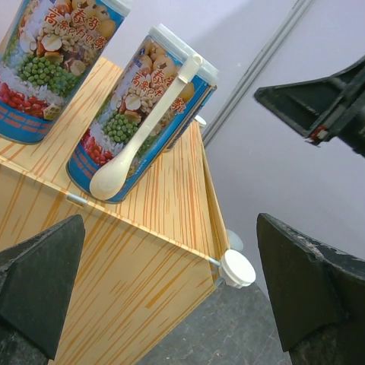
What's the distance to the pale plastic spoon at pixel (146, 129) from the camera position?
about 22.6 cm

the depth at the spot at (245, 60)?
about 92.0 cm

the depth at the spot at (99, 313)?
about 30.4 cm

Checking: how far is the spot at (354, 157) from my camera right now?
about 77.5 cm

